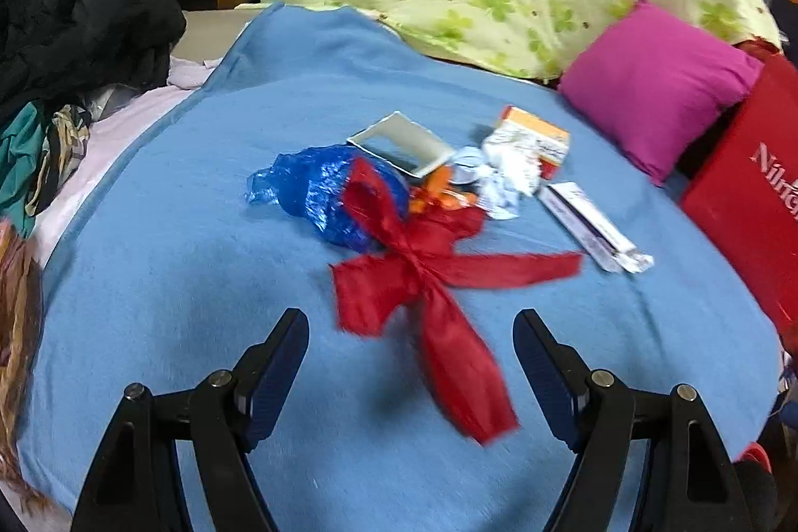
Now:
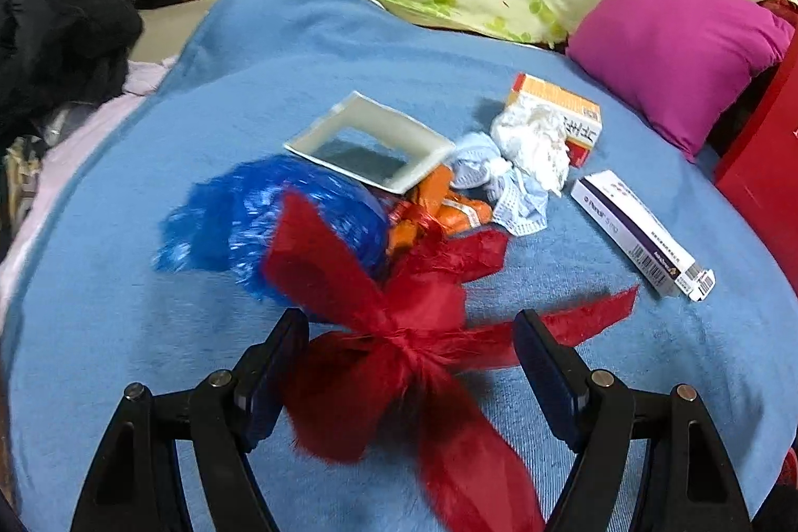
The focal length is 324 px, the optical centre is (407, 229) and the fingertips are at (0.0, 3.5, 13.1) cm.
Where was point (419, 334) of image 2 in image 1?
[425, 254]
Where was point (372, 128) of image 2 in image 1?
[397, 138]
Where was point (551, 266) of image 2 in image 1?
[519, 241]
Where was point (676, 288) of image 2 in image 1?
[616, 263]
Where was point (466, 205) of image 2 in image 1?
[459, 194]
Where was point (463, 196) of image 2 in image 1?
[457, 188]
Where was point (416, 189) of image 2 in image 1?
[425, 179]
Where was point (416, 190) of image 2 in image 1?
[425, 180]
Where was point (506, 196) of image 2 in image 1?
[488, 191]
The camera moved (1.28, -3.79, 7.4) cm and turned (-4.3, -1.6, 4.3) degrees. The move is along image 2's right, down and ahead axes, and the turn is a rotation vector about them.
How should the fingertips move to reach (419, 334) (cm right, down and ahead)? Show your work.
Match in image 1: (425, 254)
Lens distortion: small
Without the rotation = (425, 254) rotated by (4.3, 1.6, -4.3) degrees = (435, 228)
Shift in y = 228 − 334 = -106 px
Pixels from centre = 228 − 229 = -1 px
Depth = (focal length × move down − pixels from centre × move ahead) / shift = (324 × (-3.79) − (-1) × 7.4) / (-106) = (-1227.96 − (-7.4)) / (-106) = -1220.56 / (-106) = 11.5 cm
Right of the camera = (x − centre x) × depth / focal length = (419 − 407) × 11.5 / 324 = 0.4 cm
Down from the camera = (y − centre y) × depth / focal length = (334 − 229) × 11.5 / 324 = 3.7 cm
From the fingertips = (right, down, depth) − fingertips = (0.4, 3.7, 11.5) − (0.0, 3.5, 13.1) = (0.4, 0.2, -1.6) cm
Is that point where the fingertips would close? yes
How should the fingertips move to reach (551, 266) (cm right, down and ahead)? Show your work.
Match in image 1: (519, 241)
Lens distortion: small
Without the rotation = (519, 241) rotated by (4.3, 1.6, -4.3) degrees = (529, 208)
Shift in y = 208 − 266 = -58 px
Pixels from centre = 208 − 229 = -21 px
Depth = (focal length × move down − pixels from centre × move ahead) / shift = (324 × (-3.79) − (-21) × 7.4) / (-58) = (-1227.96 − (-155.4)) / (-58) = -1072.56 / (-58) = 18.5 cm
Right of the camera ≈ 8.9 cm
Down from the camera ≈ 2.2 cm
From the fingertips = (right, down, depth) − fingertips = (8.9, 2.2, 18.5) − (0.0, 3.5, 13.1) = (8.9, -1.3, 5.4) cm
Is that point where the fingertips would close? no
